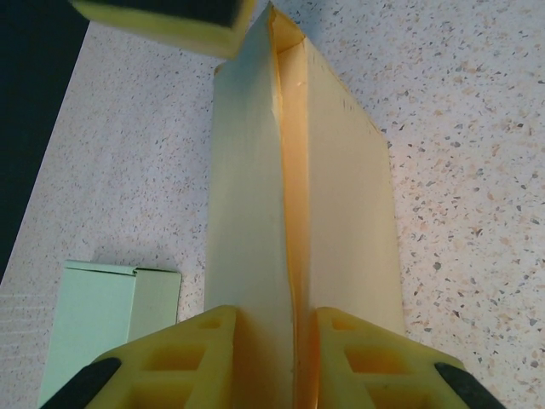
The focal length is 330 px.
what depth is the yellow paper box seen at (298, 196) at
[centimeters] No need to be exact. 9 centimeters
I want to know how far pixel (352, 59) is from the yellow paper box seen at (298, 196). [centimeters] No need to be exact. 16 centimeters
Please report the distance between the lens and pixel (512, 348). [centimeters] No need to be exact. 14 centimeters
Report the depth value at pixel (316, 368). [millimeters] 82 millimeters
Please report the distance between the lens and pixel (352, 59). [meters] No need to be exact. 0.22 meters
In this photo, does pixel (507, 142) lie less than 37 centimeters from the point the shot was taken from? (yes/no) yes
